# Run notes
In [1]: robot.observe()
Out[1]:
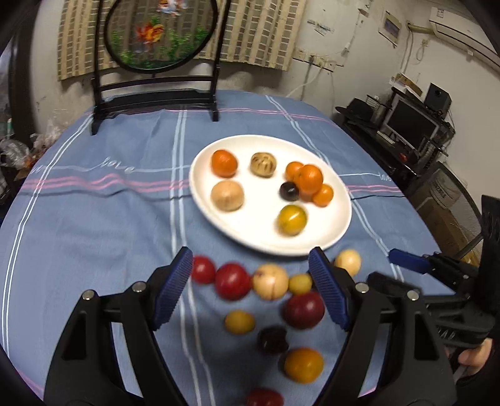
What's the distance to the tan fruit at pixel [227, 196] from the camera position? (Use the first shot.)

Approximately 24.1 centimetres.

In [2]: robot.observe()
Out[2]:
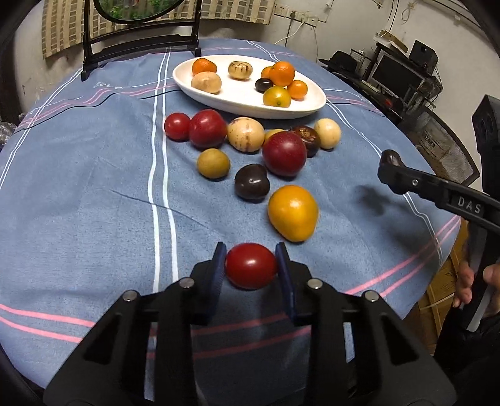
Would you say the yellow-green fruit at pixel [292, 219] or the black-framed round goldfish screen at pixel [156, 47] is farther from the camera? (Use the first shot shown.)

The black-framed round goldfish screen sits farther back.

